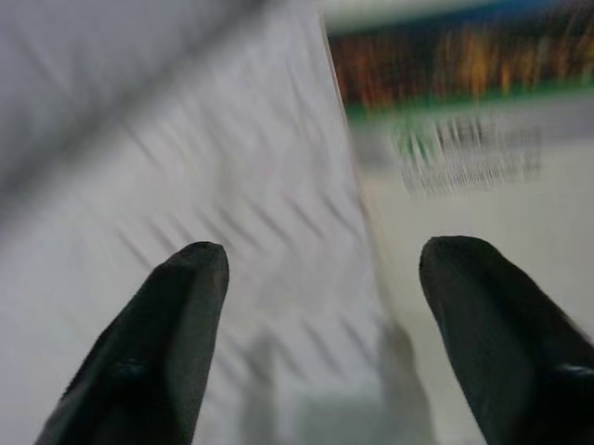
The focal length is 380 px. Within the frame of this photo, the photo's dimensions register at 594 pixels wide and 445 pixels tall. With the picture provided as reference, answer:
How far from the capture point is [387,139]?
0.212 m

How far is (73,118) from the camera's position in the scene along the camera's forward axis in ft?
0.693

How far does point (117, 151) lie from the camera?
222 millimetres

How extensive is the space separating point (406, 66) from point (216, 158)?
12.5 centimetres

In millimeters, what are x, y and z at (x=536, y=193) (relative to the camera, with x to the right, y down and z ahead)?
(123, -15, 195)

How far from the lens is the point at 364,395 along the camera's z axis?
6.89 inches

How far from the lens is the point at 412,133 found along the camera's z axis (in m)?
0.211

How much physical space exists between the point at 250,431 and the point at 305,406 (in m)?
0.028

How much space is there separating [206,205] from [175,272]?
0.134 m

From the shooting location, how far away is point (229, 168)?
0.708 ft

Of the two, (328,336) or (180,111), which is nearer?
(328,336)

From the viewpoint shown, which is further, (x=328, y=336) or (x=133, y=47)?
(x=133, y=47)

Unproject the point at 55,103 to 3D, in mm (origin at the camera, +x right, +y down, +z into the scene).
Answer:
(-133, -65, 204)

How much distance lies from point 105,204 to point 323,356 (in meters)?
0.145

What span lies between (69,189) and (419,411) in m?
0.217

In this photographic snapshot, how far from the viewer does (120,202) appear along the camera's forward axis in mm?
212

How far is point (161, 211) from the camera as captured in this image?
0.685ft

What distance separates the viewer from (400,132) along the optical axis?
0.695 ft

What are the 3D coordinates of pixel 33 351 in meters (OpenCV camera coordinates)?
(-0.132, 0.064, 0.187)

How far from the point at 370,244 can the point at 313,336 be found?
5.5cm
